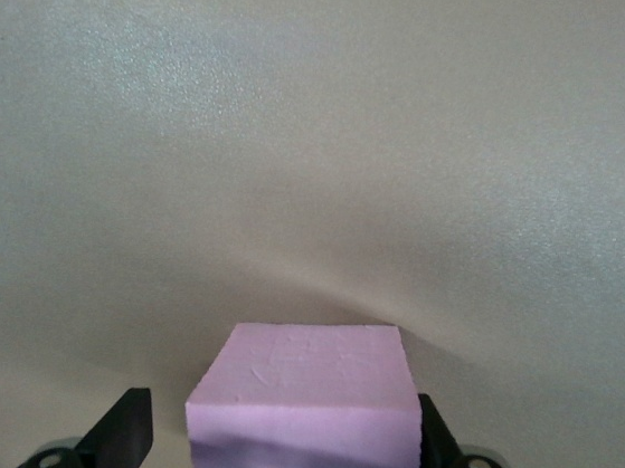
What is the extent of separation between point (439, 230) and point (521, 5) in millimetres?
80

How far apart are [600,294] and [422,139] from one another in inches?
3.51

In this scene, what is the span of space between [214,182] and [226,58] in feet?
0.146

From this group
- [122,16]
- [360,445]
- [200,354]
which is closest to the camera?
[360,445]

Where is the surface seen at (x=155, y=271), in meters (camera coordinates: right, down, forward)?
(-0.063, 0.015, 0.172)

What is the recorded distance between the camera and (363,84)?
15.5cm

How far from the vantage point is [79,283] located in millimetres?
175

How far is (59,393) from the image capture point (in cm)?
18.5

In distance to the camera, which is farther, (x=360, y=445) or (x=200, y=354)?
(x=200, y=354)

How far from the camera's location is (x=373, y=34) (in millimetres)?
151

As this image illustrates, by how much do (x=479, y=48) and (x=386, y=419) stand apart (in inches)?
4.88

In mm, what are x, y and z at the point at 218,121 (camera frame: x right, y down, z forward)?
(-35, -41, 160)

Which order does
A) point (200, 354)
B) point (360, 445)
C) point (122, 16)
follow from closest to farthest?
point (360, 445) < point (122, 16) < point (200, 354)

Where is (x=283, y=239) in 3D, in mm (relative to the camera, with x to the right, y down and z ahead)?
(-11, 2, 166)

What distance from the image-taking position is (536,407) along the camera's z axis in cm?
17.1

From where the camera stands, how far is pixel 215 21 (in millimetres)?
154

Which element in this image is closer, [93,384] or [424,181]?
[424,181]

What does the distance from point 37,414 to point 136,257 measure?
9.1cm

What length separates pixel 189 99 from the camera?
6.29 inches

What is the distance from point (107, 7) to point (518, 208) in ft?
0.540

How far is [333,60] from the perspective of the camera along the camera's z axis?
0.505 feet

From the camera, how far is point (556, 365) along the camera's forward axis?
0.167m

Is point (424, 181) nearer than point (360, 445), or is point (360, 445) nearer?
point (360, 445)
